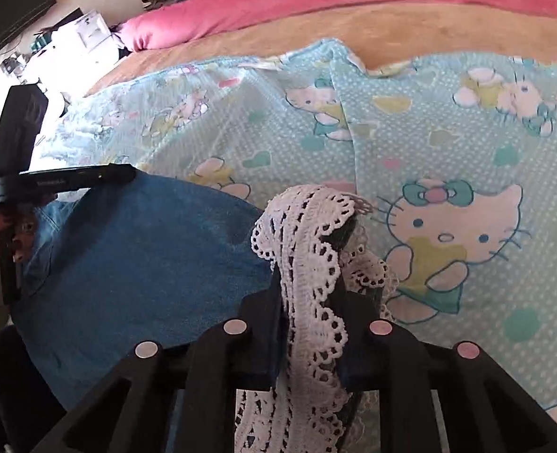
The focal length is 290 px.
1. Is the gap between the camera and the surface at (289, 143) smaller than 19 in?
yes
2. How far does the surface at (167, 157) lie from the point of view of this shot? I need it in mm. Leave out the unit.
328
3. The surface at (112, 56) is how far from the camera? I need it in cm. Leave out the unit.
142.9
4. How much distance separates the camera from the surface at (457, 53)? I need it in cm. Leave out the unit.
24.4
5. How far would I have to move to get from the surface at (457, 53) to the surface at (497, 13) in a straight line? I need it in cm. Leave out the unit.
32.8
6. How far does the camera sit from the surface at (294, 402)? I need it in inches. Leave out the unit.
3.3
